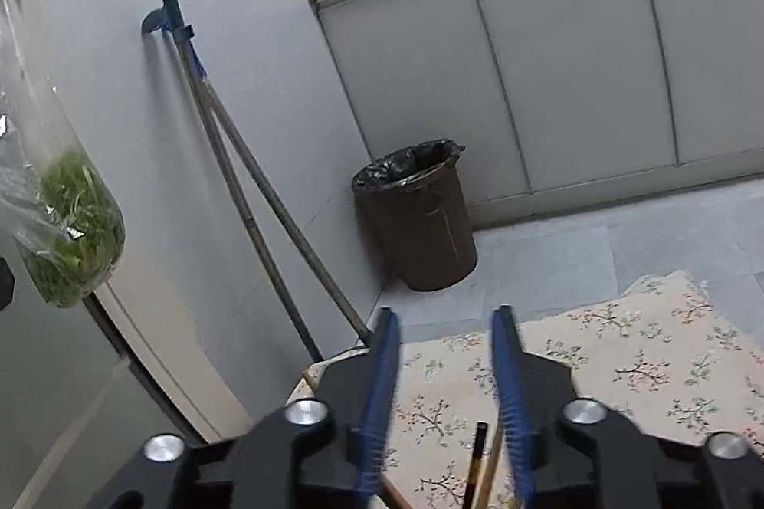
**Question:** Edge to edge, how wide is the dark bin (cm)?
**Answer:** About 23.0 centimeters.

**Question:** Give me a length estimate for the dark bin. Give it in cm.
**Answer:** About 36.9 centimeters.

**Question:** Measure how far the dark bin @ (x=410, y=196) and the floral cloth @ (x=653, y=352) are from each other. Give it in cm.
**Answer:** About 68.8 centimeters.

